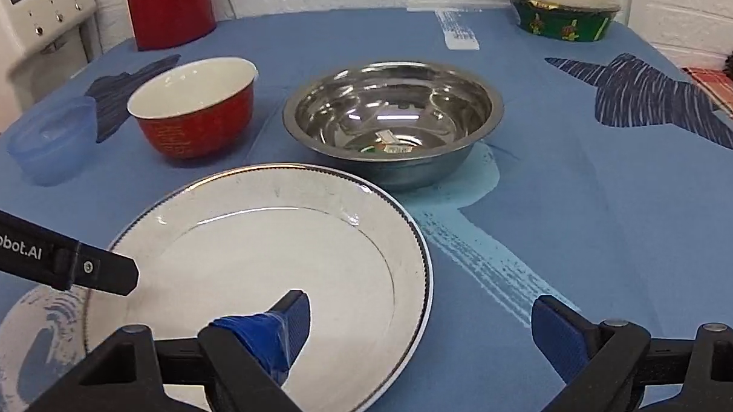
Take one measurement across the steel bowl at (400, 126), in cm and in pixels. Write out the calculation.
Actual size ≈ 13.1 cm
Edge pixels: (285, 125), (496, 125)
Size in pixels = 496 - 285 = 211 px
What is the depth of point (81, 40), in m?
0.647
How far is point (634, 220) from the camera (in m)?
0.267
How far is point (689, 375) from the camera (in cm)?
6.6
